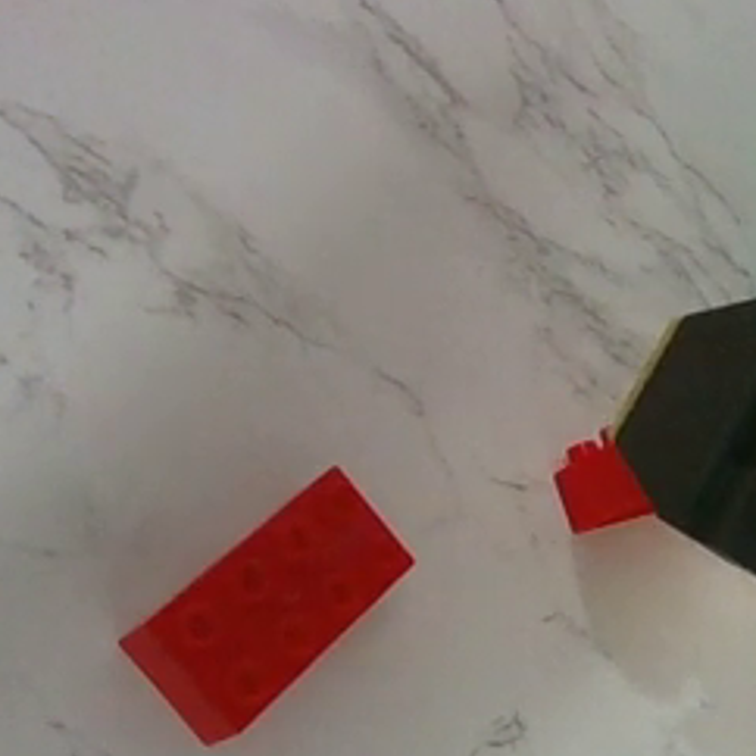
I'm about to grab the red oblong lego. How wide is it in centimetres? A rough figure will do.
About 3 centimeters.
Work out how far the red oblong lego is from the camera's viewpoint. I need it in centimetres. A rough figure will do.
Maybe 27 centimeters.
How long would the red oblong lego be if I held it up to a ruler in centimetres? A rough figure will do.
Around 6 centimeters, longest side.
